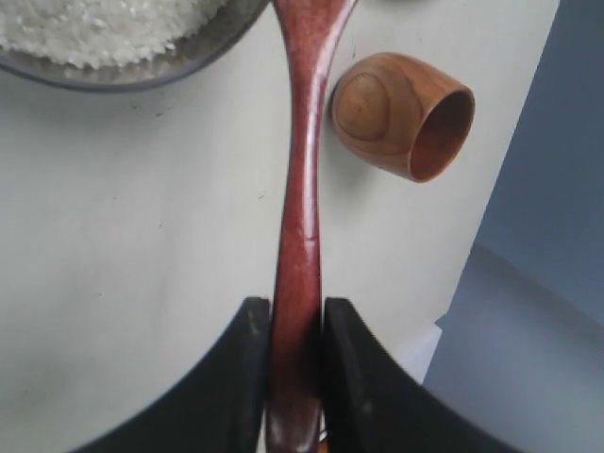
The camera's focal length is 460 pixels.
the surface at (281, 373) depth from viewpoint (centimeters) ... 10
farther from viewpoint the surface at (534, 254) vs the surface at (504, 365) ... surface at (504, 365)
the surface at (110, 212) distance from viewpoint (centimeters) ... 26
